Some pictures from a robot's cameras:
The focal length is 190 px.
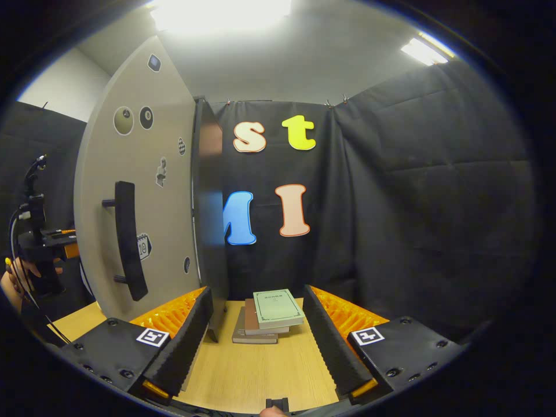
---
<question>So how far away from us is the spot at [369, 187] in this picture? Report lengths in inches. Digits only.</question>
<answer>10.6</answer>
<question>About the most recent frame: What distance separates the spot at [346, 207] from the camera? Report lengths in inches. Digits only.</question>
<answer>11.5</answer>
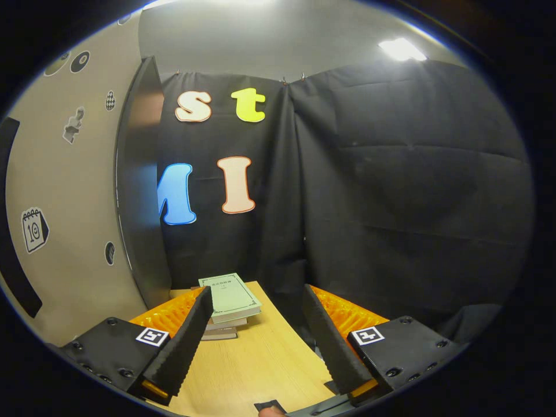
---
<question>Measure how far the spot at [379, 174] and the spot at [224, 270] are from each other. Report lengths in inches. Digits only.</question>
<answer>11.0</answer>
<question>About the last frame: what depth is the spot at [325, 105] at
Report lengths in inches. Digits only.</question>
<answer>9.6</answer>
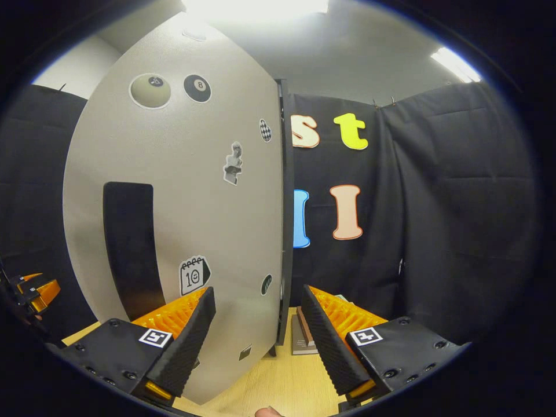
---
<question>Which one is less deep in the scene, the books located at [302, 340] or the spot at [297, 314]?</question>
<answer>books located at [302, 340]</answer>
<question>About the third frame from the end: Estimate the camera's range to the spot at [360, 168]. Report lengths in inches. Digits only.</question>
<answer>11.0</answer>
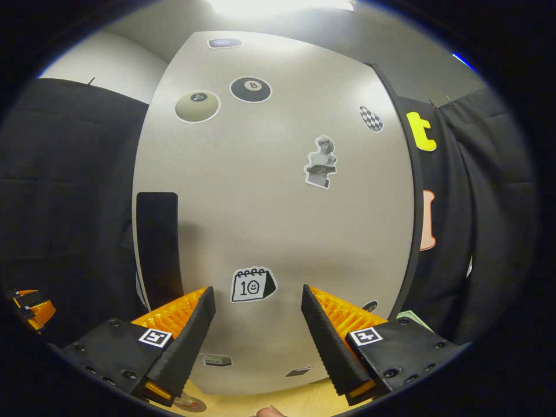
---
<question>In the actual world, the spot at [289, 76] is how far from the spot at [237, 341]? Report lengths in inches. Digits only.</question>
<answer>14.0</answer>
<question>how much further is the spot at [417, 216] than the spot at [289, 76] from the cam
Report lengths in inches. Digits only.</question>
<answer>2.5</answer>
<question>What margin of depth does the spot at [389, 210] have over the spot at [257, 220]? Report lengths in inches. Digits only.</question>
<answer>2.4</answer>
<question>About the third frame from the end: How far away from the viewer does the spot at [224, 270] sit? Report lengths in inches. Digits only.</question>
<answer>10.4</answer>
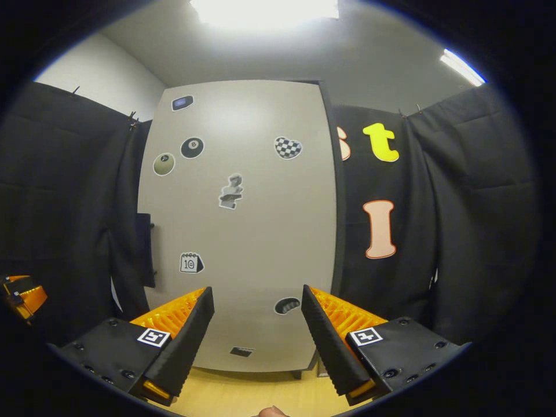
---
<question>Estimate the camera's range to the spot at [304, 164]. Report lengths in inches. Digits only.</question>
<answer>13.7</answer>
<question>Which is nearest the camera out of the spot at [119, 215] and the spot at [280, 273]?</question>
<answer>spot at [280, 273]</answer>
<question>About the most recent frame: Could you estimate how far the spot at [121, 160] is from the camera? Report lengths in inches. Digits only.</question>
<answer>34.5</answer>
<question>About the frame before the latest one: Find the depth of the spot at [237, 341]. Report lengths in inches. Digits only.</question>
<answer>5.7</answer>
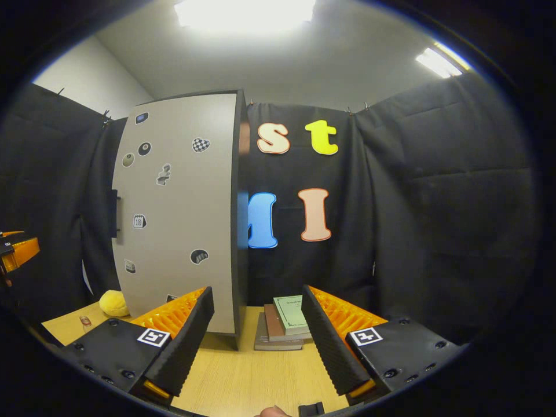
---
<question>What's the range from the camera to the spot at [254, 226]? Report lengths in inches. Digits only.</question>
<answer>42.1</answer>
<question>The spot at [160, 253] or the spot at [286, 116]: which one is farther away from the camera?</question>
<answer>spot at [286, 116]</answer>
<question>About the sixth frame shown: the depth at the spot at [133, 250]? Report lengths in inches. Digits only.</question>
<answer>16.4</answer>
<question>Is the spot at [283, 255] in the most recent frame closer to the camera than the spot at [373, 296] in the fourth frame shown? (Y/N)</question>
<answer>N</answer>
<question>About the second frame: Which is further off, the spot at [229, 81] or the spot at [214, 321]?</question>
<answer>spot at [229, 81]</answer>
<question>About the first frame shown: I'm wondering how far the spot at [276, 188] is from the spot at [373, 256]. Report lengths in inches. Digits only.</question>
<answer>8.0</answer>
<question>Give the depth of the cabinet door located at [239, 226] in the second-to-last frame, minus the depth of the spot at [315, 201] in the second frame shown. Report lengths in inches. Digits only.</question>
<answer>1.9</answer>
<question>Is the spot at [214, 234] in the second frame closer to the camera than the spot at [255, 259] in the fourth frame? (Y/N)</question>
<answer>N</answer>
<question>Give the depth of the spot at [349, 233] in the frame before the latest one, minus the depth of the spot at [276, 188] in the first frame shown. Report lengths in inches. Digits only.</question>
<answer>26.7</answer>
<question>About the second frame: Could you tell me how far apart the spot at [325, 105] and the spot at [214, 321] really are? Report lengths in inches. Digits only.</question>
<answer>14.1</answer>
